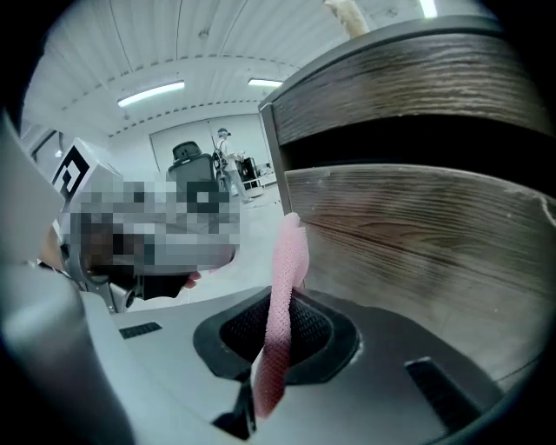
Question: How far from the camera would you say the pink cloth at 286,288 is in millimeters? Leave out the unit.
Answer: 87

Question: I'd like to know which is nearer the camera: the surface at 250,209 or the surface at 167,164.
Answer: surface at 250,209

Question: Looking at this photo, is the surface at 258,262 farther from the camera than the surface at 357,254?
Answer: yes

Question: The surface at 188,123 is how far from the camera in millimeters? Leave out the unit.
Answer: 2780

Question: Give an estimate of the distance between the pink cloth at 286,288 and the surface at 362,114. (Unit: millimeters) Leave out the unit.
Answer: 130

